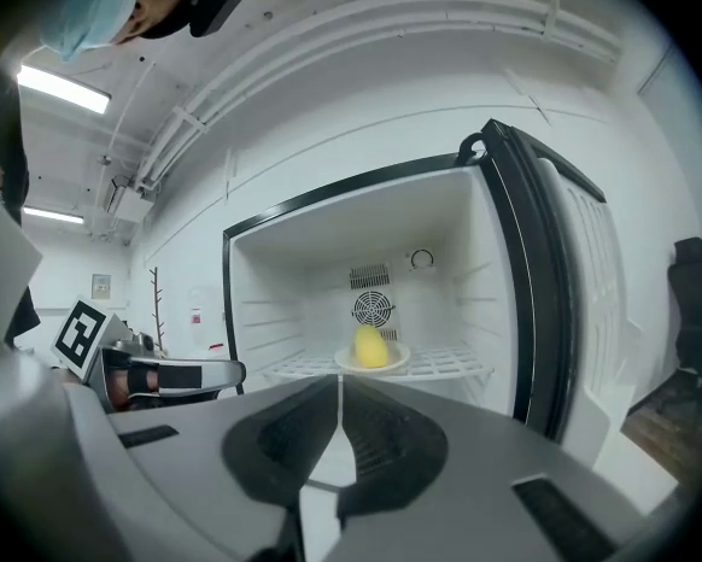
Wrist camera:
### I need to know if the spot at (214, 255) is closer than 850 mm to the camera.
No.

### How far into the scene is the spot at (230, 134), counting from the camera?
1374 mm.

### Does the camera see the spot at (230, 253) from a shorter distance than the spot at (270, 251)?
Yes.

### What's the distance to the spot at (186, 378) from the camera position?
104 mm.

